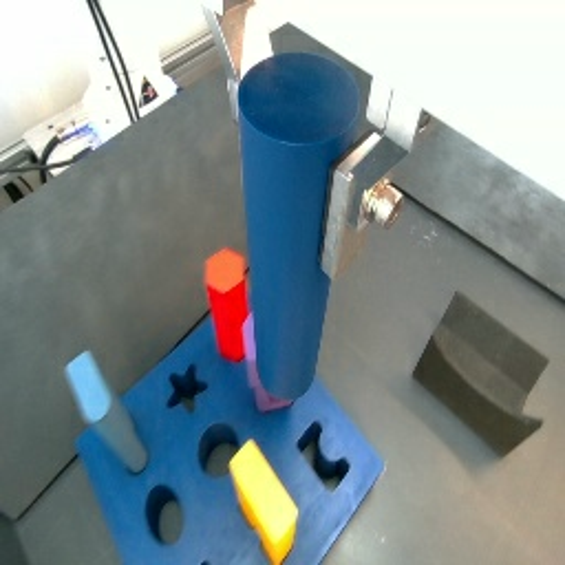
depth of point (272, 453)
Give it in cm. About 35.5 centimeters from the camera.
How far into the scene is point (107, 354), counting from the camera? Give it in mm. Roughly 413 millimeters.
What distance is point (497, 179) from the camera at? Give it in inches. Maybe 21.0 inches.
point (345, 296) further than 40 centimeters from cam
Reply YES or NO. YES
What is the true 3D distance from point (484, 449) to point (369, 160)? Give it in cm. Roughly 40.5 centimeters.
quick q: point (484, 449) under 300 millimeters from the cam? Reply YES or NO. NO
